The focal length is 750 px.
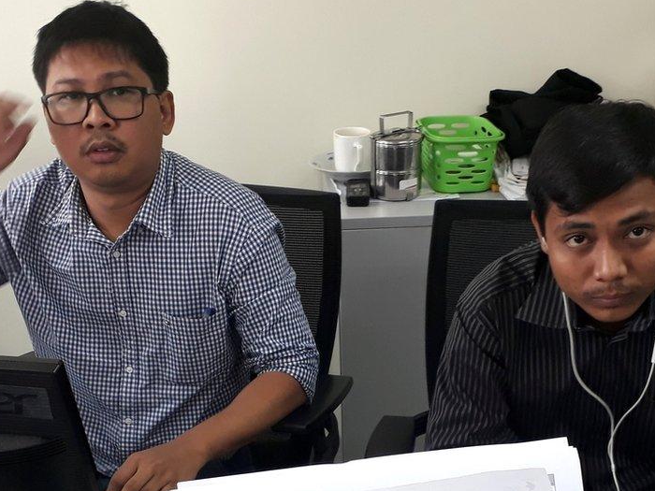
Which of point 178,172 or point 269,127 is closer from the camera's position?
point 178,172

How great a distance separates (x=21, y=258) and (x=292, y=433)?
1.93ft

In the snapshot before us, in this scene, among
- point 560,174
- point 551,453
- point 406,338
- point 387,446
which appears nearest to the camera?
point 551,453

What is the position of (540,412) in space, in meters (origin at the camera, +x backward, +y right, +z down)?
(-1.17, 0.34, 0.26)

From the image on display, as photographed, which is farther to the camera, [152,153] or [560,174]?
[152,153]

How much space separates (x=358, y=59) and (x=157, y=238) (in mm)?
1111

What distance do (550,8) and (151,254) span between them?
148cm

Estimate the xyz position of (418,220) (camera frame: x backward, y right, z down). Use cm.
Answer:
(-194, 24, -7)

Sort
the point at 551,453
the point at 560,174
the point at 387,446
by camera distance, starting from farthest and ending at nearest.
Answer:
the point at 387,446
the point at 560,174
the point at 551,453

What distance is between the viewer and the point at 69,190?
1.37m

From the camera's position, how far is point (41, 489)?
2.38 ft

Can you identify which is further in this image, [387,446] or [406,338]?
[406,338]

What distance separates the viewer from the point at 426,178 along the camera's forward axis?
2201 millimetres

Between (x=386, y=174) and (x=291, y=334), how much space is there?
2.68 ft

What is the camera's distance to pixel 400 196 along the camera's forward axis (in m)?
2.05

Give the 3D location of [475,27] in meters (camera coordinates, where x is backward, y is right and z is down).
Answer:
(-2.21, 0.44, -0.65)

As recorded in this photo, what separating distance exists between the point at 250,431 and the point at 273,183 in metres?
1.23

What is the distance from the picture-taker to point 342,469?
73cm

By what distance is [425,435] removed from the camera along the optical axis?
129cm

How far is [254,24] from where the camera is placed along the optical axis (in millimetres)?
2187

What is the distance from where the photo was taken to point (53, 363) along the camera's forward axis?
0.66 metres

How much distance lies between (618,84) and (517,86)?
0.31m

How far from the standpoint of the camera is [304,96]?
2.26 m
